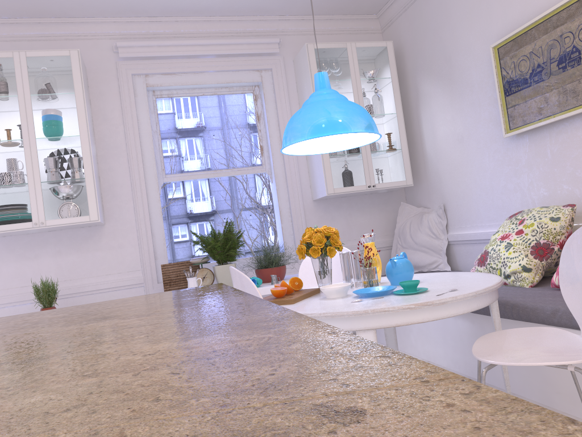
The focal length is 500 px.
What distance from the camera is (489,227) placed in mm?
3720

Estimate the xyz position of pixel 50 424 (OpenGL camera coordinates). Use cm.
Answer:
(-14, -12, -29)

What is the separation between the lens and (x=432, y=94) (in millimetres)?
4227

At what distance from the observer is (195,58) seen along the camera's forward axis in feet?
14.4

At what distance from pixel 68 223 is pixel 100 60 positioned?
1.45 metres

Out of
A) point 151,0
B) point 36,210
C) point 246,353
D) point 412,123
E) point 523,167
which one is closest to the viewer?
point 246,353

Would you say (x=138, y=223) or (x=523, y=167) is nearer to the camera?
(x=523, y=167)

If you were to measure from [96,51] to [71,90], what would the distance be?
63cm

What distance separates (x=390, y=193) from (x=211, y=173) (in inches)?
66.9

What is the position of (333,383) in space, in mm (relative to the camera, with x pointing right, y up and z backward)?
(26, -98, -301)

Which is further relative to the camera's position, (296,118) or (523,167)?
(523,167)

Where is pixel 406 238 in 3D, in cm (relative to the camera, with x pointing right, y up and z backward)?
(102, -18, -446)

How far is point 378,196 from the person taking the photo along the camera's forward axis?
15.7 feet

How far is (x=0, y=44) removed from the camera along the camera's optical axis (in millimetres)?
4004

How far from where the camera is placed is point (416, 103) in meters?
4.48

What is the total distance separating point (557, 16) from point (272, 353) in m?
3.13

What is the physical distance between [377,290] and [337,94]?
1.09 m

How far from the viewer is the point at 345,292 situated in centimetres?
231

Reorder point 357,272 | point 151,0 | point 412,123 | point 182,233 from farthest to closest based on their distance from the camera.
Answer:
point 182,233, point 412,123, point 151,0, point 357,272

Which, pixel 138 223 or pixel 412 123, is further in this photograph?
pixel 412 123

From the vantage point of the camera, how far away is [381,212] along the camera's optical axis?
4.78 metres

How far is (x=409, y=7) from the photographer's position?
4.40 metres

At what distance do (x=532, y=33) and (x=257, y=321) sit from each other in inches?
123
